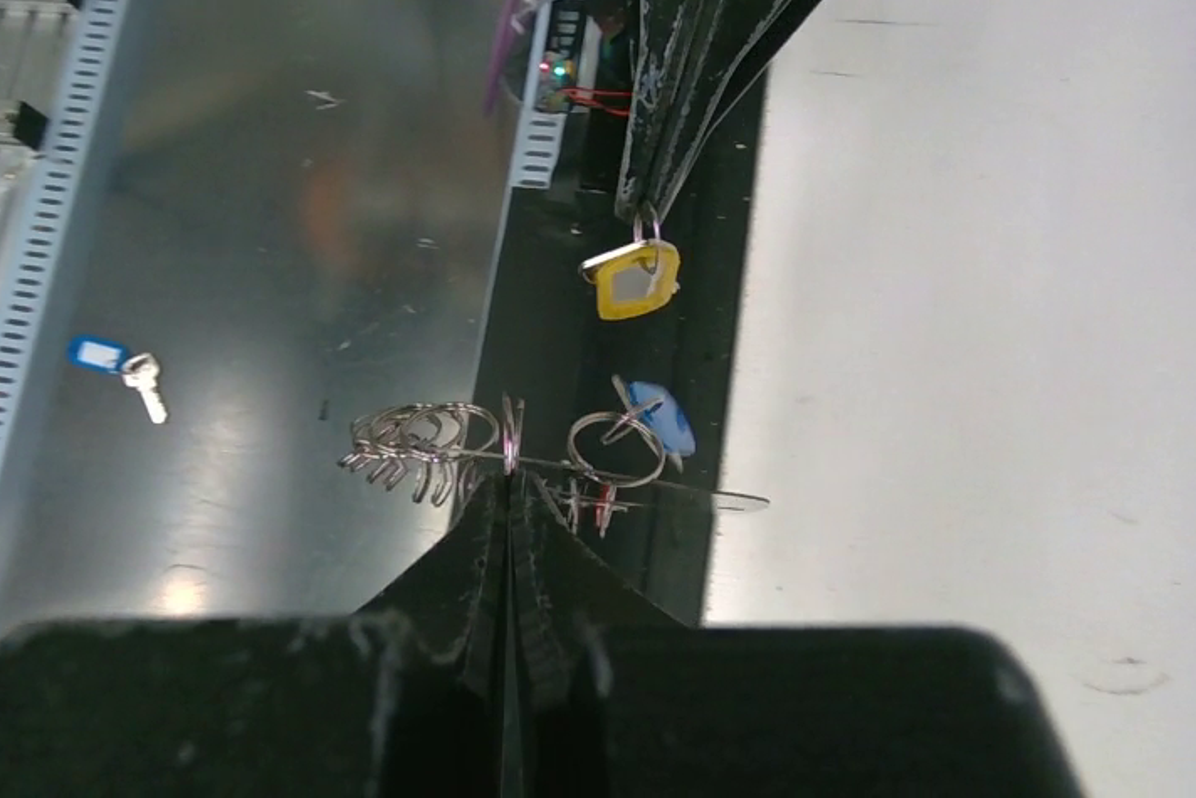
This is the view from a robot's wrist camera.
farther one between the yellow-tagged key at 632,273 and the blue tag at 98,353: The blue tag.
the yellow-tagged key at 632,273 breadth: 2.3 centimeters.
